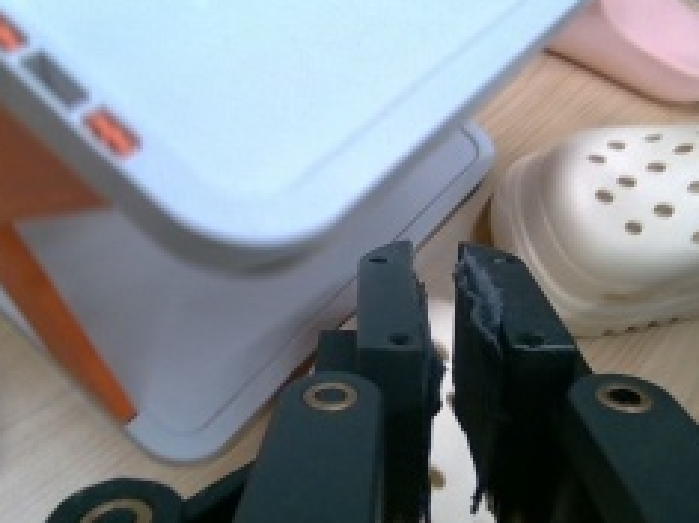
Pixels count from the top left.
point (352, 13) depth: 14.1 cm
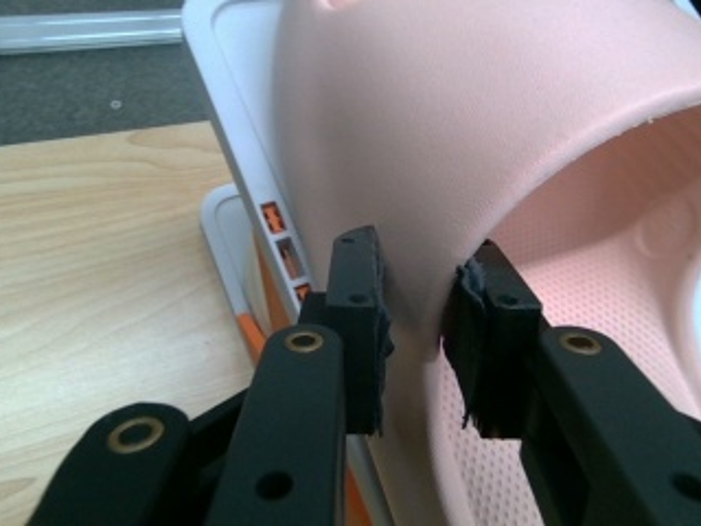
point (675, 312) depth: 16.0 cm
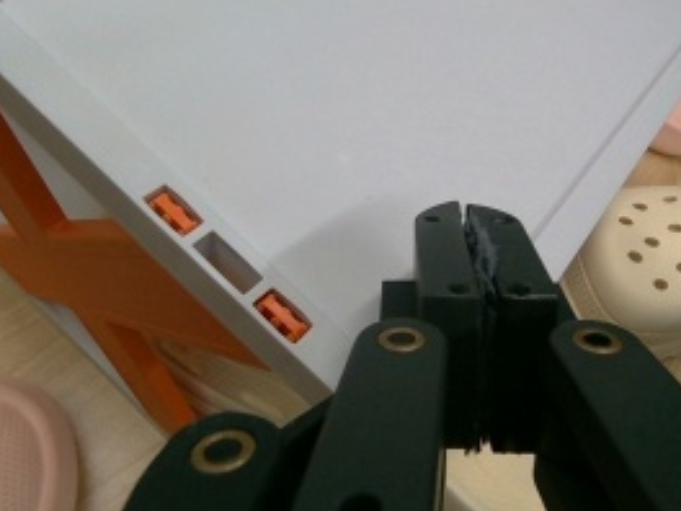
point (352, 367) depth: 6.8 cm
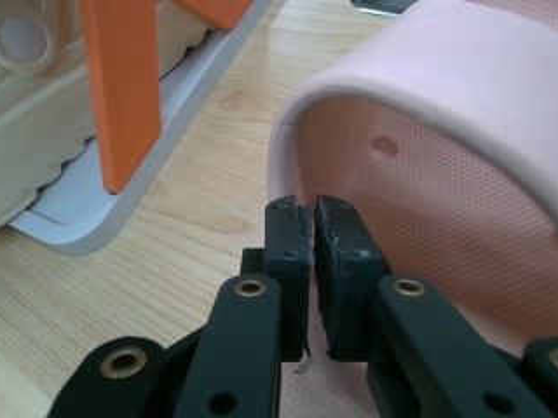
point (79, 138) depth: 17.7 cm
